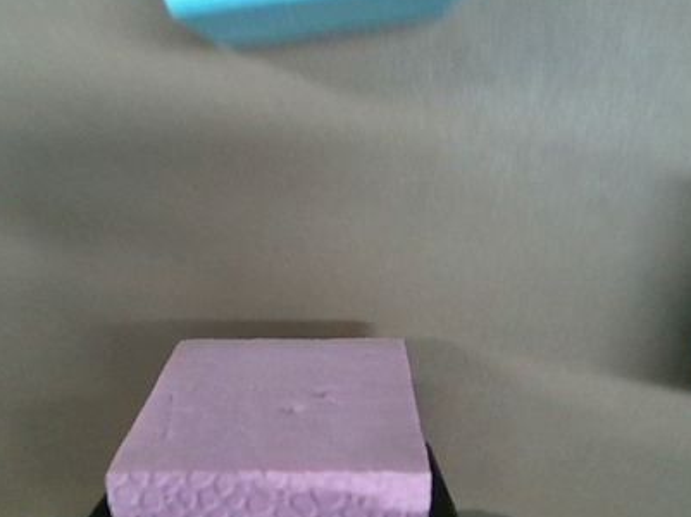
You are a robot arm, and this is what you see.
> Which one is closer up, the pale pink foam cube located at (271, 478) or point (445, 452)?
The pale pink foam cube located at (271, 478).
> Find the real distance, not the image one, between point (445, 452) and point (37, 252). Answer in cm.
13cm.
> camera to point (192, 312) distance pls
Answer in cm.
19cm.
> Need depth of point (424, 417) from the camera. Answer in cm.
20cm.
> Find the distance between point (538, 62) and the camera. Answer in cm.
18cm.
